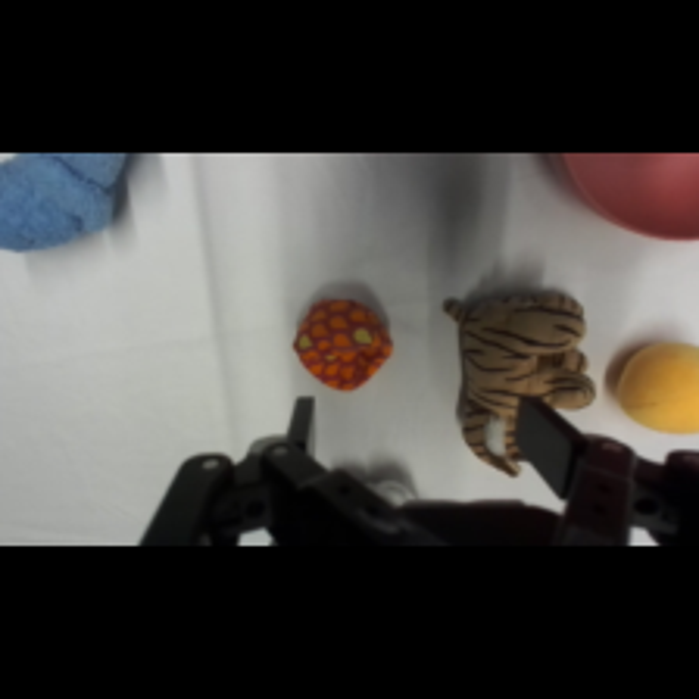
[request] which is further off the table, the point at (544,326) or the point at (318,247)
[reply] Of the point at (544,326) and the point at (318,247), the point at (544,326) is higher.
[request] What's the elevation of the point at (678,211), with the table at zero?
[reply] The point at (678,211) is 0.029m above the table.
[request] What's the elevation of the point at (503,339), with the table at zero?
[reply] Measured up from the table, the point at (503,339) is at 0.055m.
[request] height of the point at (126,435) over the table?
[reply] Measured up from the table, the point at (126,435) is at 0.000m.
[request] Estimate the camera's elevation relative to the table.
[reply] The lens's height over the table is 0.302m.
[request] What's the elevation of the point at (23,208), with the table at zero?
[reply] The point at (23,208) is 0.050m above the table.
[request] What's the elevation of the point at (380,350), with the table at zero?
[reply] Measured up from the table, the point at (380,350) is at 0.030m.
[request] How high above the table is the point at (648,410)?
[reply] Relative to the table, the height of the point at (648,410) is 0.042m.
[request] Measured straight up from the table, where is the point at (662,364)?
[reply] Measured up from the table, the point at (662,364) is at 0.034m.
